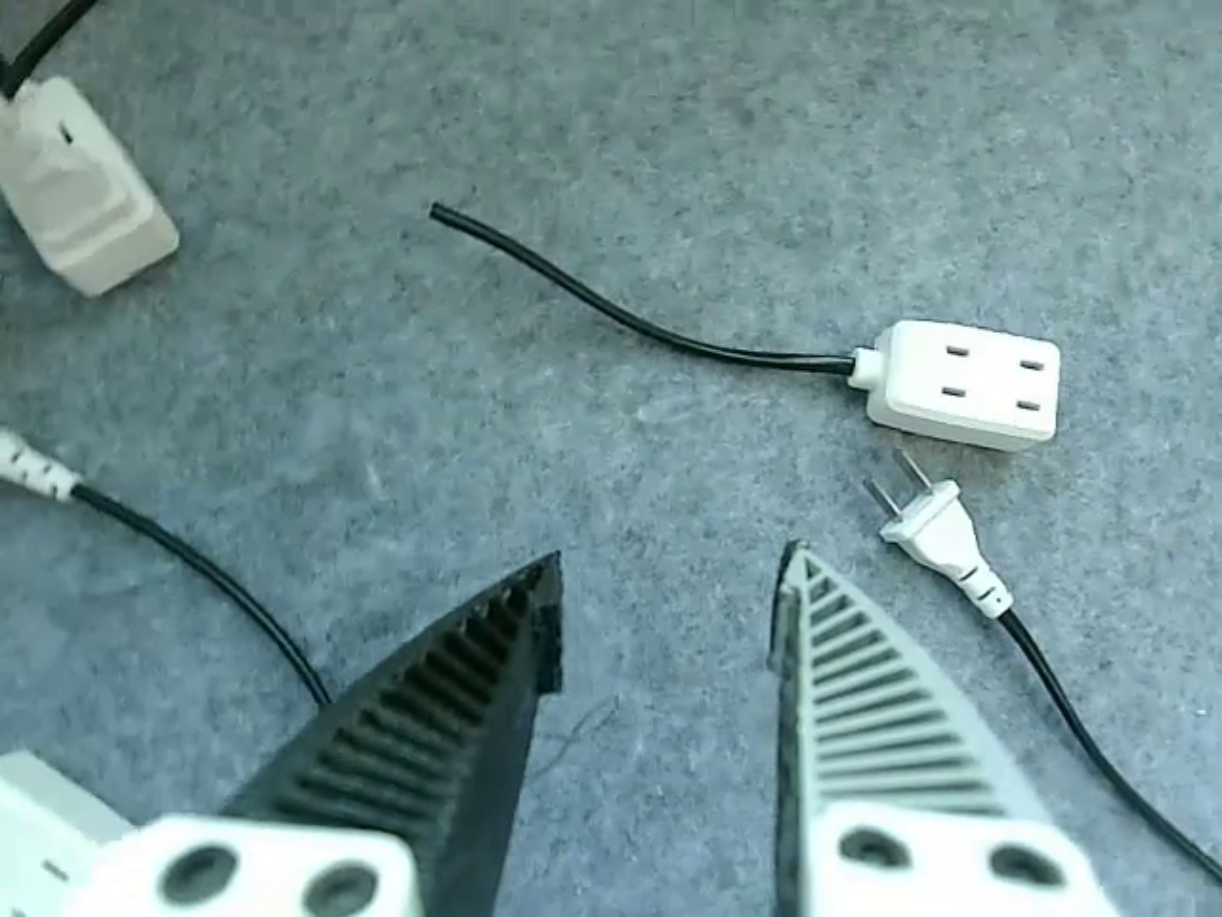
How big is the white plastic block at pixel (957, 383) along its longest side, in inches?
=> 2.2 inches
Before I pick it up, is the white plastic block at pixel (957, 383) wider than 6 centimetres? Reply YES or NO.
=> NO
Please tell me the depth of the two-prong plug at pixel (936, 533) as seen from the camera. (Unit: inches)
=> 9.4 inches
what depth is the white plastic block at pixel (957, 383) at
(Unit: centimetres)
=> 23.6 centimetres
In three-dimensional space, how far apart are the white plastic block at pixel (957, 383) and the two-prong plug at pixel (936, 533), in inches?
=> 1.6 inches
